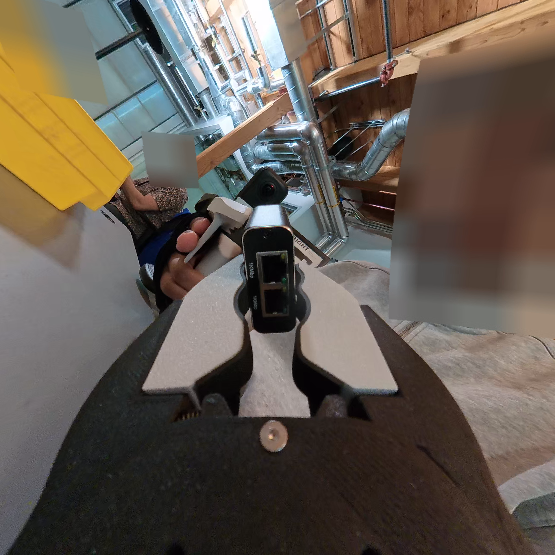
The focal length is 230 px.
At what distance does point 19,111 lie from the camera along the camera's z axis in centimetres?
23.1

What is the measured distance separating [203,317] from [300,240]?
3.206 ft

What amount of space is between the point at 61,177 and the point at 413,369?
382mm

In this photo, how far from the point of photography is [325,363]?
70mm

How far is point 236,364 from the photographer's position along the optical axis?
7.0 cm

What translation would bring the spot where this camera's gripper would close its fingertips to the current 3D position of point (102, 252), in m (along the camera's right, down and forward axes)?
(-0.227, -0.023, 0.160)

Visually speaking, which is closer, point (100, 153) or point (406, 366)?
point (406, 366)

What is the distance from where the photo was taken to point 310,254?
3.335ft

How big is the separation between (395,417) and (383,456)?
1.2cm

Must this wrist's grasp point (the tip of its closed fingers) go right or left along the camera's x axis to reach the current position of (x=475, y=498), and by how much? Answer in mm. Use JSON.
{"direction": "right", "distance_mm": 39}

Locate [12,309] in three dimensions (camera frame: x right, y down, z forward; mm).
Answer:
(-142, 17, 125)

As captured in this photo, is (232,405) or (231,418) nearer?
(231,418)

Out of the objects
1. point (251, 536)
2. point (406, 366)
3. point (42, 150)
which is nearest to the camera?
point (251, 536)

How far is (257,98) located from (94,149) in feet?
13.607

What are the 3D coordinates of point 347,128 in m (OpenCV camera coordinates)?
(0.973, -2.061, 3.220)

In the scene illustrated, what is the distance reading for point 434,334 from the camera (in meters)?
0.294

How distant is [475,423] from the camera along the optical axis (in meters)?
0.212

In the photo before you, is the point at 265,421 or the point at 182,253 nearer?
the point at 265,421

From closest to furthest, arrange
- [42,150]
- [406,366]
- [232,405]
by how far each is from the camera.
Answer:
[406,366]
[232,405]
[42,150]

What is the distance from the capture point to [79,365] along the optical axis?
0.440 feet

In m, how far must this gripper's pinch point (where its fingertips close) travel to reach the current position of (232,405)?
0.152

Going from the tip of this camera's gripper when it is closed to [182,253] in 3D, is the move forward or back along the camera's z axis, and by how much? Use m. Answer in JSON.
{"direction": "forward", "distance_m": 0.088}

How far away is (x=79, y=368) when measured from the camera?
13.2 cm

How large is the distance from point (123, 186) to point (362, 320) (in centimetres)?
195.8

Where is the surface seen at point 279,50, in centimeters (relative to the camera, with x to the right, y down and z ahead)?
(2.0, -212.4, 217.8)

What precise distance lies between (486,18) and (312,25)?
5.852 feet

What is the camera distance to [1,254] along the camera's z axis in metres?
0.148
